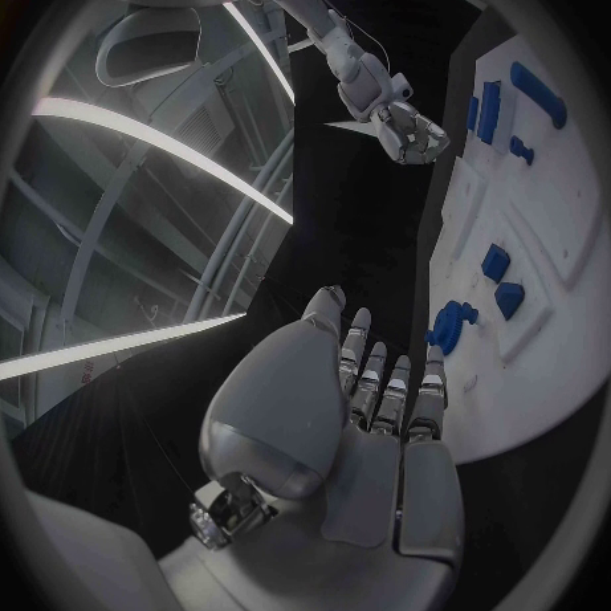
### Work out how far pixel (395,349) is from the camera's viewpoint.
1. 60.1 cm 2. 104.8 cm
2

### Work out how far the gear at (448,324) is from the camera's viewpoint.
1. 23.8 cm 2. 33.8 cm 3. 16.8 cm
3

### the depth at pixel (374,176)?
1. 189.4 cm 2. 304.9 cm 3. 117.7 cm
3

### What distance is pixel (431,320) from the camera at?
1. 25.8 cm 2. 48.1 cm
1

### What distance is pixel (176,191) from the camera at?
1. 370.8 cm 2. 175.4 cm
2

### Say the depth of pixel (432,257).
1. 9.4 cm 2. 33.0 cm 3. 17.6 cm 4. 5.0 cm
2

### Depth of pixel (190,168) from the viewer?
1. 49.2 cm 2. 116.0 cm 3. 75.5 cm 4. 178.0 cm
4

